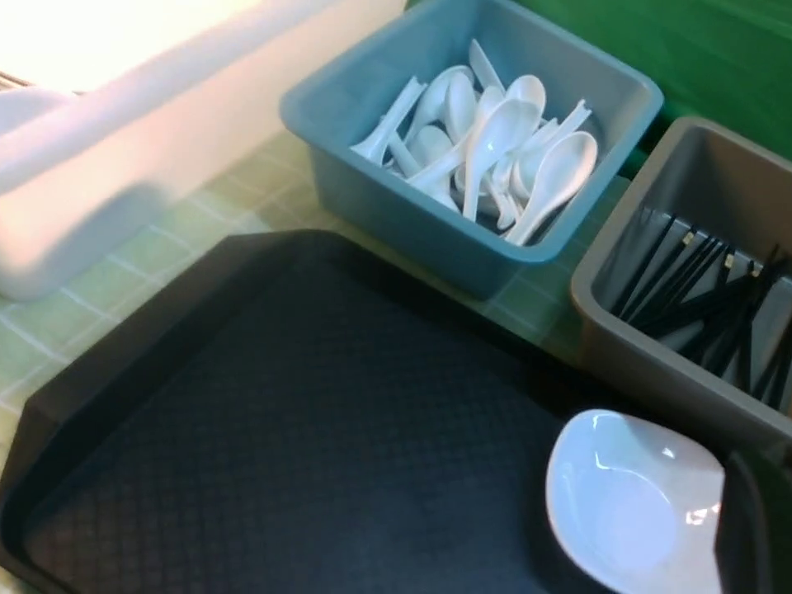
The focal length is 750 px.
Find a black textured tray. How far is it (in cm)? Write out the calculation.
Pixel: (289, 442)
Edges: (23, 412), (641, 412)
Span in pixels = 641 − 23 = 618 px
Physical span ≈ 38.7 cm
Depth = focal length × physical span / span in pixels = 750 × 38.7 / 618 = 47.0 cm
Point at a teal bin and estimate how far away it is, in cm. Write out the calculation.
Pixel: (332, 108)
Edges: (342, 55), (592, 206)
Span in pixels = √((592 − 342)² + (206 − 55)²) = 292 px
Physical span ≈ 22.7 cm
Depth = focal length × physical span / span in pixels = 750 × 22.7 / 292 = 58.3 cm
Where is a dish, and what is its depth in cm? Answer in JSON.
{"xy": [634, 487], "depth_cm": 49.0}
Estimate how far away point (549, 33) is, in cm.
68.4
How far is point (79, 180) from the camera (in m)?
0.460
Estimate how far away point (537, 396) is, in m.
0.535
